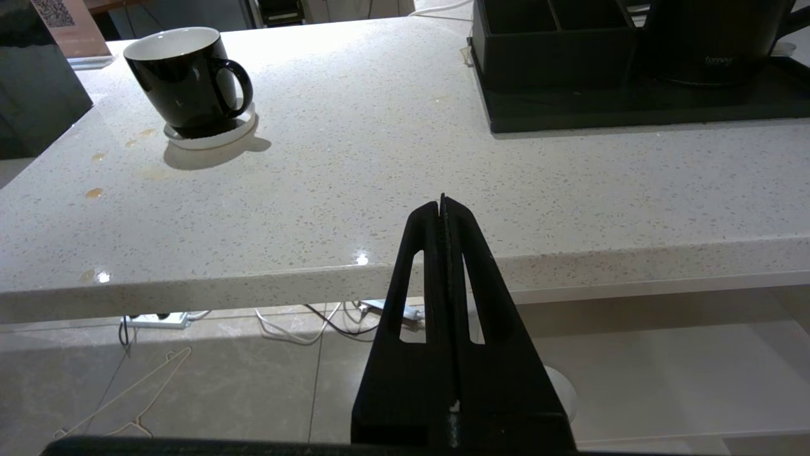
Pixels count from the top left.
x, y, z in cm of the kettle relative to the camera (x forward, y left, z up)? (43.1, -31.7, 20.6)
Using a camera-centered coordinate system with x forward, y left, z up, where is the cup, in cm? (38.0, 21.3, 14.6)
